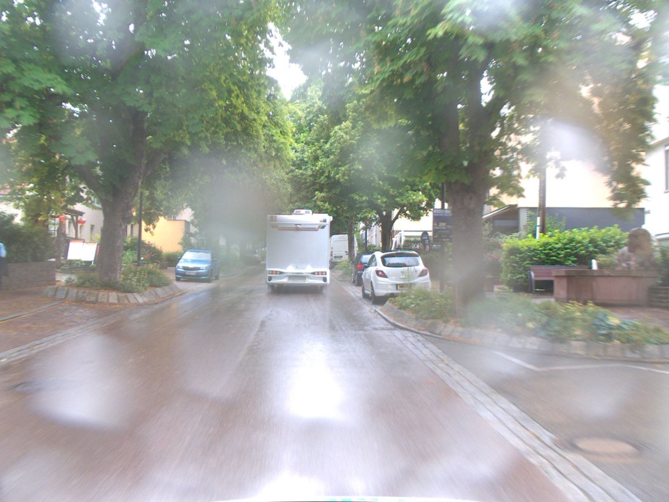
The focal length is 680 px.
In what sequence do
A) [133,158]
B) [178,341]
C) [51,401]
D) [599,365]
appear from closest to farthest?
[51,401]
[599,365]
[178,341]
[133,158]

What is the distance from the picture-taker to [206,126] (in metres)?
16.2

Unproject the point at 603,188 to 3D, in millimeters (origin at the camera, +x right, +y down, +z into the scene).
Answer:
(12843, -2834, 32502)

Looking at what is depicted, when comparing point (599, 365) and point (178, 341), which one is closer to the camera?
point (599, 365)

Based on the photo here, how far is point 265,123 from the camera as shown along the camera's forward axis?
2350 centimetres

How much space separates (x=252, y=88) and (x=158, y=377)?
10020 mm

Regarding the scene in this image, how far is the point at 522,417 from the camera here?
643 centimetres

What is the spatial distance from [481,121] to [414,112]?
1.32m

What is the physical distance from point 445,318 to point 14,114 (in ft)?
32.3

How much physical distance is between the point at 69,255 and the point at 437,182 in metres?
22.7

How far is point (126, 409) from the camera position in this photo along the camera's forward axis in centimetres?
644

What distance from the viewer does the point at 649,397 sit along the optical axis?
7.19m

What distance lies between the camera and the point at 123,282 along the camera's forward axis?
18.5 m

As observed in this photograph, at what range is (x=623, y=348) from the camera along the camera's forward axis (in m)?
10.1

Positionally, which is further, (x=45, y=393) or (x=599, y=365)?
(x=599, y=365)

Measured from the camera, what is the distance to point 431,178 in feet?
46.7

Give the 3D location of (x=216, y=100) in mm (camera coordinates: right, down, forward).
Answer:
(-2845, -3466, 16249)

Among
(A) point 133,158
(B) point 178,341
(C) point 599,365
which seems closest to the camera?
(C) point 599,365

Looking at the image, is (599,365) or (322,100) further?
(322,100)

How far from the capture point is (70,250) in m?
30.7

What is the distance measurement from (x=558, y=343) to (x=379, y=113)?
28.2ft

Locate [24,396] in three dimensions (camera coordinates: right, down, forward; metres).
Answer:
(-3.20, 1.43, 6.92)

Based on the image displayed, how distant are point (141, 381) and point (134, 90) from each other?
1039cm
